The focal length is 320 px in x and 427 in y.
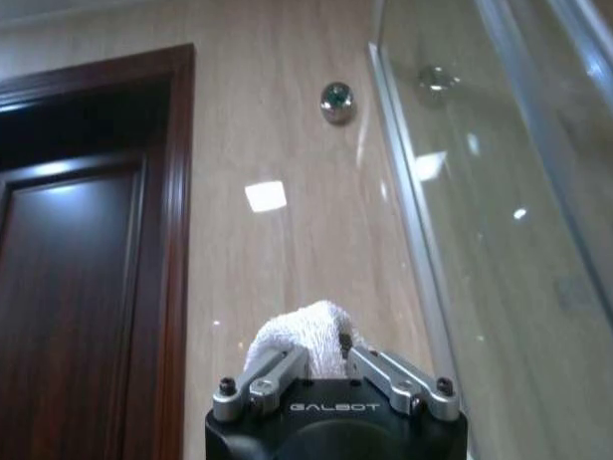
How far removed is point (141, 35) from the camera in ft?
3.43

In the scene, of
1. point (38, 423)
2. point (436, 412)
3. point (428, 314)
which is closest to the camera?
point (436, 412)

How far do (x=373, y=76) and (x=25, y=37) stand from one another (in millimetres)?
1150

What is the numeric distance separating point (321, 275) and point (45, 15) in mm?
1169

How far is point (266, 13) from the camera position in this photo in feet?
3.40

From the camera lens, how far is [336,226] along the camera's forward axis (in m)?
0.76

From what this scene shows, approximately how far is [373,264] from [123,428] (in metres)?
0.63

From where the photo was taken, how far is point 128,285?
2.782 feet

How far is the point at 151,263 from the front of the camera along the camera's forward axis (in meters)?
0.86

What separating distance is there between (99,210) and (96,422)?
446 mm

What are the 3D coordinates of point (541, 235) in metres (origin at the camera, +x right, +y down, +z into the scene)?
(0.273, 0.005, 0.372)

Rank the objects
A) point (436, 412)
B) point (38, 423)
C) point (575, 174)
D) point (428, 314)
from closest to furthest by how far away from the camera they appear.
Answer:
point (436, 412)
point (575, 174)
point (428, 314)
point (38, 423)

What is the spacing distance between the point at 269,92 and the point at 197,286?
459 millimetres

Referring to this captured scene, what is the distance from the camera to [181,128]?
88.1cm

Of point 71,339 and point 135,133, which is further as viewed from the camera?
point 135,133

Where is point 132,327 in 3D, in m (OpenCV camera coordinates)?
(-0.440, 0.185, 0.806)

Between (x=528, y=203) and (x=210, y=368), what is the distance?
1.965 feet

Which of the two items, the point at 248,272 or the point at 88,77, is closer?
the point at 248,272

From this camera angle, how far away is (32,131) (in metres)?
0.99

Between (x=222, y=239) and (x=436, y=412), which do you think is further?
(x=222, y=239)

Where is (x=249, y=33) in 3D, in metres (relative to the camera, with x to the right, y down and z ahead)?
(-0.181, -0.460, 1.011)

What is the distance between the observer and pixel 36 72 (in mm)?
1020

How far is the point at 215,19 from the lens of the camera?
3.425 feet
